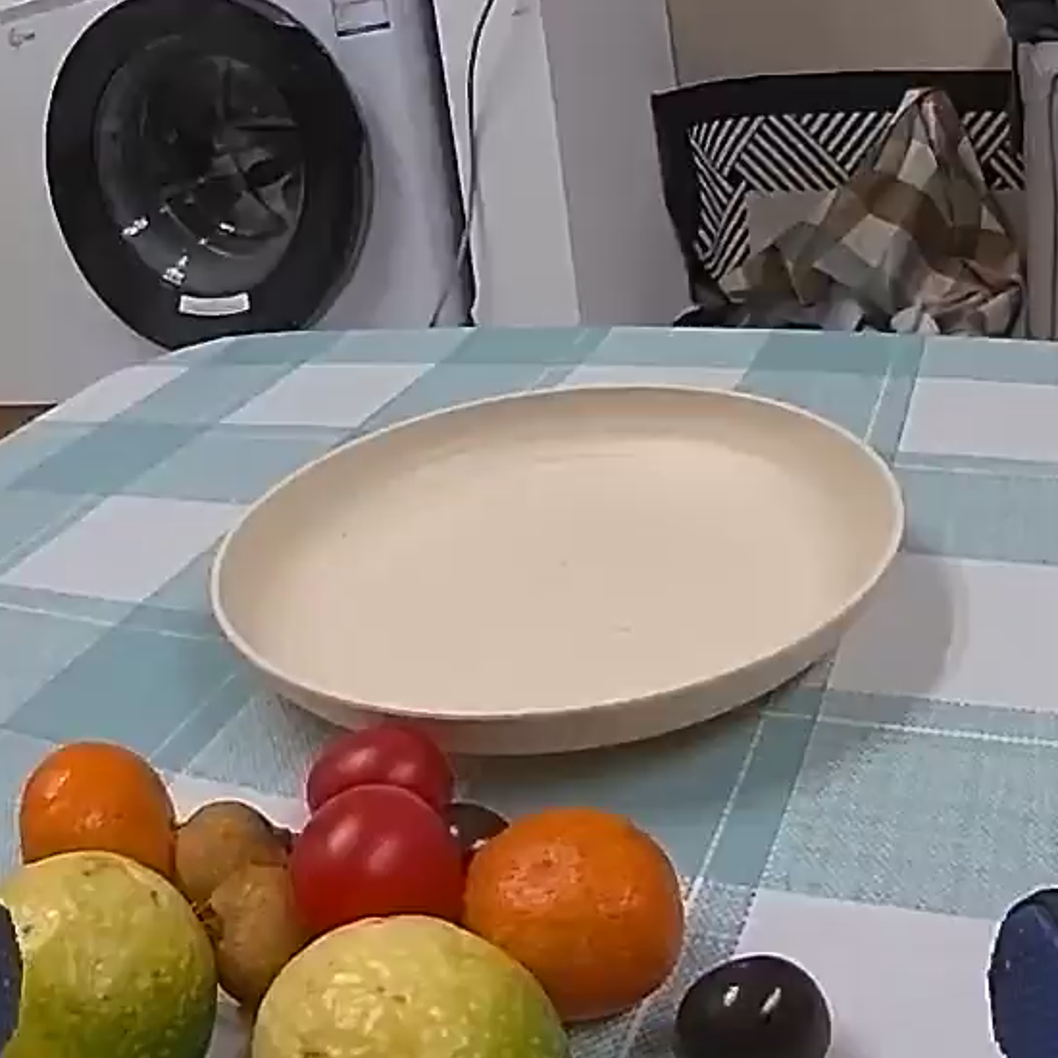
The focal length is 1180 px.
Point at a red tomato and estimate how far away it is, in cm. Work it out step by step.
Pixel: (370, 855)
Edges: (292, 860), (459, 848)
Span in pixels = √((459 − 292)² + (860 − 848)²) = 167 px
Real span ≈ 3.0 cm
Depth = focal length × real span ÷ span in pixels = 1180 × 3.0 ÷ 167 = 21.2 cm
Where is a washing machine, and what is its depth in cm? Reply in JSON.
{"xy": [220, 29], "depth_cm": 123.7}
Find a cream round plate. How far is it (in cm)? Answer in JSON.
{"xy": [541, 568], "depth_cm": 35.8}
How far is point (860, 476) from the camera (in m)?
0.34
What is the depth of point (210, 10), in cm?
122.7
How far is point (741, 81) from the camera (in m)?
1.57
